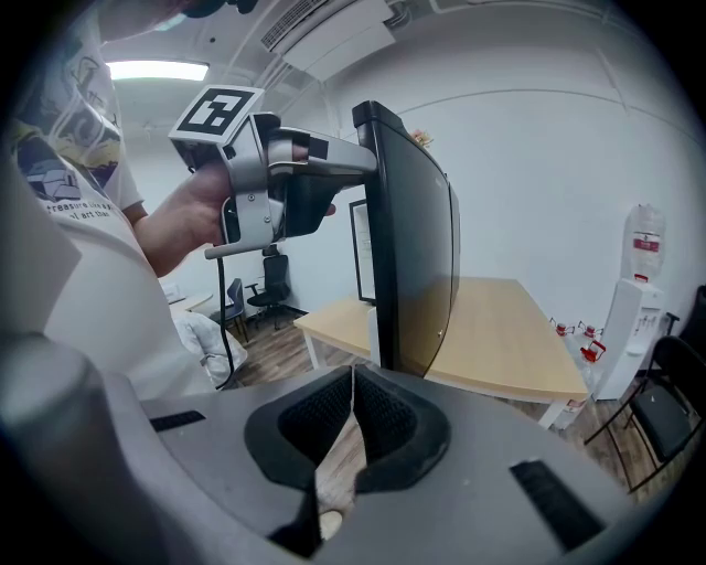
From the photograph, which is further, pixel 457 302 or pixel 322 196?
pixel 457 302

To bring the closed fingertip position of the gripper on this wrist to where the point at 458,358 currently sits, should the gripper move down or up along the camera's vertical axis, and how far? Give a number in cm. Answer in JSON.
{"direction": "down", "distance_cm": 14.6}

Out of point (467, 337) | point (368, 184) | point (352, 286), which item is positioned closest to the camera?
point (368, 184)

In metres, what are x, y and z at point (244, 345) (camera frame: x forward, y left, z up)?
(1.811, 1.383, -0.785)

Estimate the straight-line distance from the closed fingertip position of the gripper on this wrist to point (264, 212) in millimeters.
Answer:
130

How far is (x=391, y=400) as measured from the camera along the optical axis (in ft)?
0.232

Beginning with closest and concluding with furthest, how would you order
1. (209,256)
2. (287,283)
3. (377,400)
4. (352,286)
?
(377,400), (209,256), (352,286), (287,283)

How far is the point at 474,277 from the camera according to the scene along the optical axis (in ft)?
3.285

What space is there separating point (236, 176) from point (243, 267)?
2.903 meters

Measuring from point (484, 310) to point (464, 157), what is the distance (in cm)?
106.4

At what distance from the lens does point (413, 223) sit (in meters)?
0.211

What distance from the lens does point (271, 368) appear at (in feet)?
4.702

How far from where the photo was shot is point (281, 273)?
2478mm

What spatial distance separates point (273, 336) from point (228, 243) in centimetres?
226.7

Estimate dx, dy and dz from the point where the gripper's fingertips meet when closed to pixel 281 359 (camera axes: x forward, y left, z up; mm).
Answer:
(1467, 746, -734)

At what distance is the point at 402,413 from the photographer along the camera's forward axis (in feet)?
0.210

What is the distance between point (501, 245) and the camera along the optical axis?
902 millimetres

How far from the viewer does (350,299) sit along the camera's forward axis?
92.5 cm

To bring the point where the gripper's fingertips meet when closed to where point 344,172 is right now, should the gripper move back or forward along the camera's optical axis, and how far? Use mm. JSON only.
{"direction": "forward", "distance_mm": 37}

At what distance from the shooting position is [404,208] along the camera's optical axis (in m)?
0.189

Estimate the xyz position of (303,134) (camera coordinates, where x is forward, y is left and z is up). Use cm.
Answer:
(10.8, 4.2, 12.4)

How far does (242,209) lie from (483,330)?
26.17 inches

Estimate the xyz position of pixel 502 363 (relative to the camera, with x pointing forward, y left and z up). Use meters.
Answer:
(0.319, -0.379, -0.205)

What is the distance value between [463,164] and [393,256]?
1.297 meters

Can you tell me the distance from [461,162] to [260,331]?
288.2 centimetres

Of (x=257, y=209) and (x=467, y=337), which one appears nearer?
(x=257, y=209)

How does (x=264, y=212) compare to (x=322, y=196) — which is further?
(x=322, y=196)
